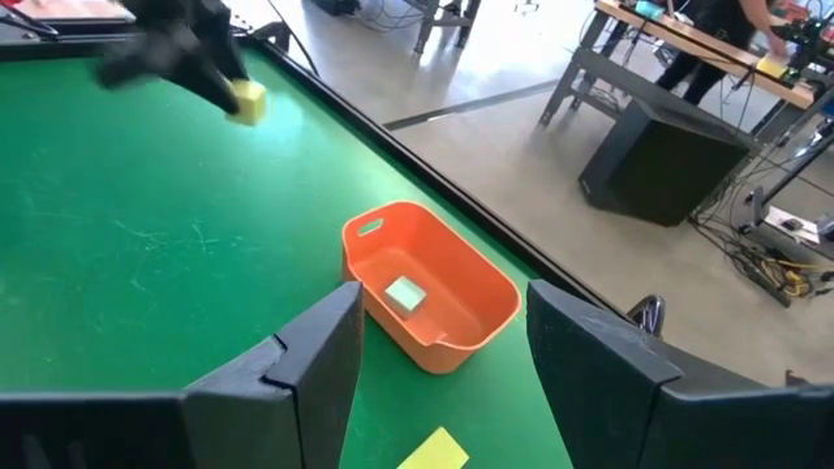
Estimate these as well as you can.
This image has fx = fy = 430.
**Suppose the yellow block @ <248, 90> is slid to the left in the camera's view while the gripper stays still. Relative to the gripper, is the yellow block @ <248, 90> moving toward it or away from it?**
away from it

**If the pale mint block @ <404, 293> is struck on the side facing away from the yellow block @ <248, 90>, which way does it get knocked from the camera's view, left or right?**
left

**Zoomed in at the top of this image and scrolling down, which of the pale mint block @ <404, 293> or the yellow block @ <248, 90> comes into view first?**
the yellow block

